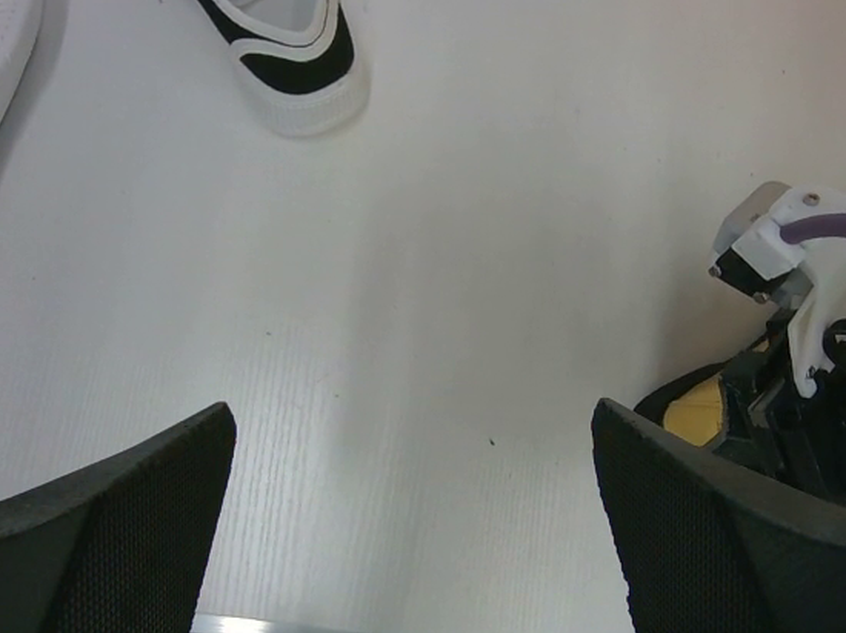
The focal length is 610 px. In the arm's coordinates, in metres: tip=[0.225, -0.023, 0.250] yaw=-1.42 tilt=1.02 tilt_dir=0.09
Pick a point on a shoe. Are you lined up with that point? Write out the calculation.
Shoe: at (277, 72)
Where the gripper would land if lowered straight down: (372, 420)
Gap right in the image ≈ -0.060 m
Gap up in the image ≈ 0.198 m
Image right, in the arm's axes = (cos(yaw), sin(yaw)) = (cos(-1.42), sin(-1.42)) = (0.150, -0.989)
Image up, in the arm's axes = (-sin(yaw), cos(yaw)) = (0.989, 0.150)
Move = gap right · image right + gap up · image up = -0.060 · (0.150, -0.989) + 0.198 · (0.989, 0.150) = (0.187, 0.089) m
Target = tip + move = (0.225, -0.023) + (0.187, 0.089) = (0.412, 0.066) m
Length of the move = √(0.187² + 0.089²) = 0.207 m
Lined up (within 0.02 m)? 0.207 ≥ 0.02, so no
